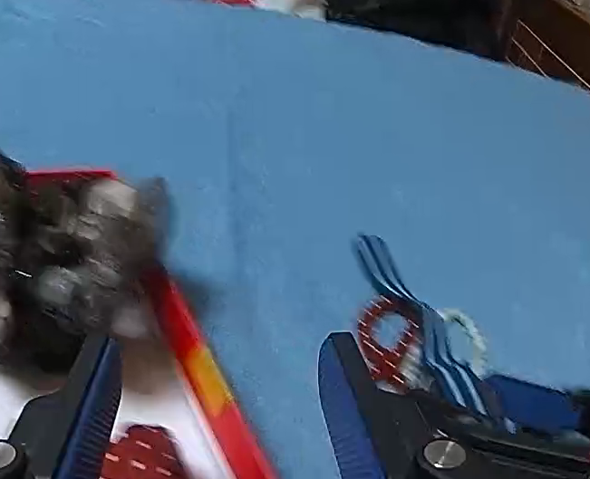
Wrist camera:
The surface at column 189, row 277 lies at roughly 10.4 in from the camera.
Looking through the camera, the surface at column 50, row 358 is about 7.6 in away.
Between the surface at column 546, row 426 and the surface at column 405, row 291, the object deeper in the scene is the surface at column 405, row 291.
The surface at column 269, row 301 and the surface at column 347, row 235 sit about 3.0 in from each other.
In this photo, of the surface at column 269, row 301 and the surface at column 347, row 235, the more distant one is the surface at column 347, row 235.
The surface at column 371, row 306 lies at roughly 11.0 in from the camera.
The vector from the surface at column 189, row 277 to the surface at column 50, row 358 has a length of 3.4 in.
